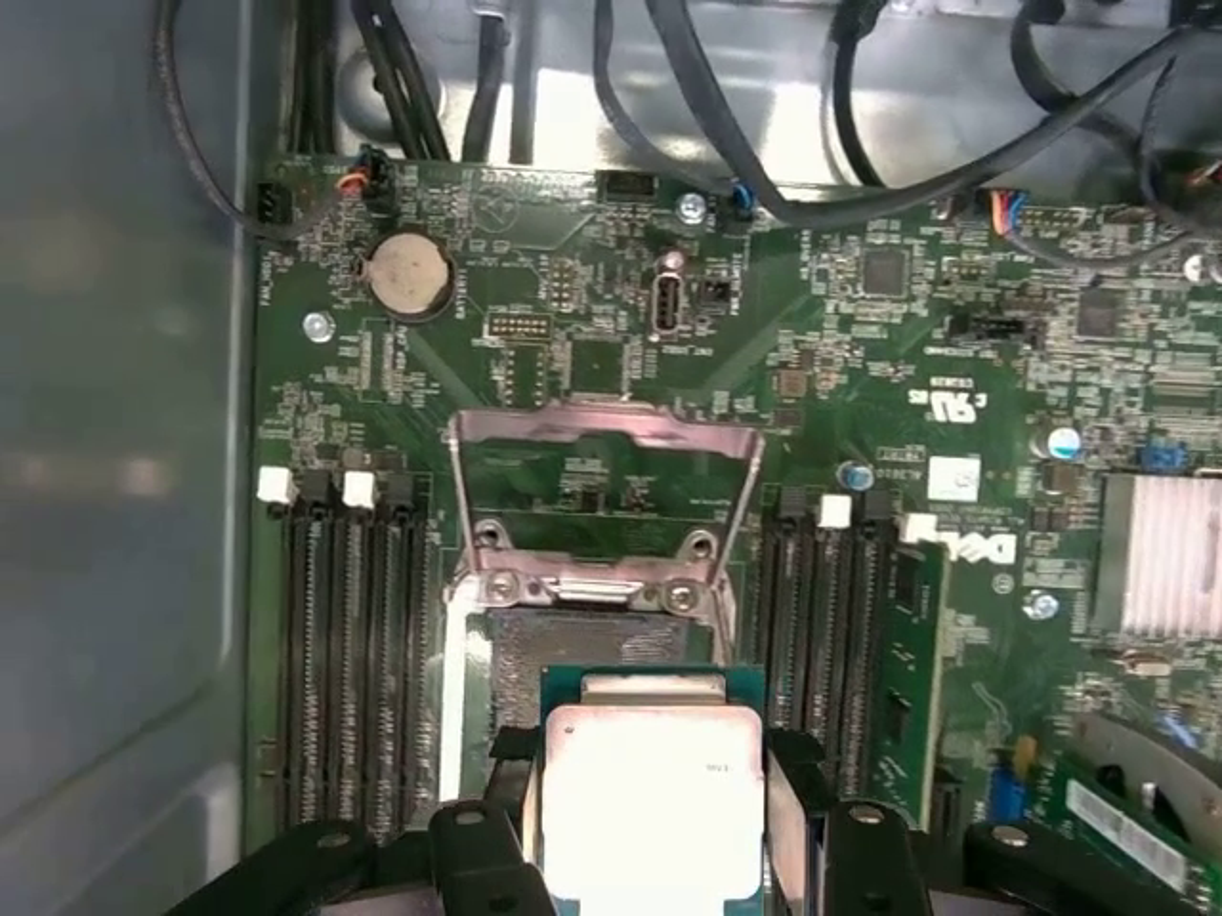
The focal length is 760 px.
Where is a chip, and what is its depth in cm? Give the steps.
Location: (1100, 306)
Endpoints: (1099, 289), (1099, 336)
Size in pixels = 336 - 289 = 47 px
Physical size ~ 1.3 cm
Depth = focal length * physical size / size in pixels = 760 * 1.3 / 47 = 21.0 cm
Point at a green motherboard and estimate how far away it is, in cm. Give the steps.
Location: (892, 409)
Endpoints: (258, 505), (1144, 505)
Size in pixels = 1144 - 258 = 886 px
Physical size ~ 22.7 cm
Depth = focal length * physical size / size in pixels = 760 * 22.7 / 886 = 19.5 cm
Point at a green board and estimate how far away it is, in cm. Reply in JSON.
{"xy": [825, 344], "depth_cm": 20.0}
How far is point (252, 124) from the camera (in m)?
0.192
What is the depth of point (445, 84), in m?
0.211
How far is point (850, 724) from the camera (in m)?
0.203
